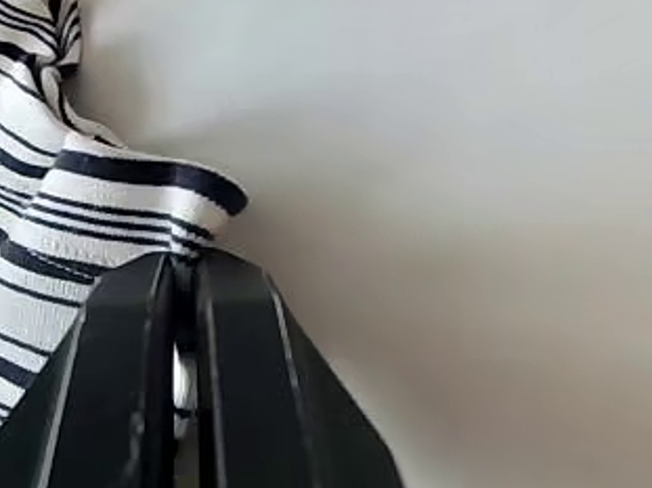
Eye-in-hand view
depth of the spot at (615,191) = 93 millimeters
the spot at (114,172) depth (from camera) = 101 millimeters
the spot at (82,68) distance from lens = 141 millimeters
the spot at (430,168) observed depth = 103 millimeters
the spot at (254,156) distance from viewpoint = 115 millimeters
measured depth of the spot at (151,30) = 135 millimeters
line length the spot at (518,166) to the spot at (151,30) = 83 millimeters
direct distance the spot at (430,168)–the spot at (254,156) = 31 millimeters
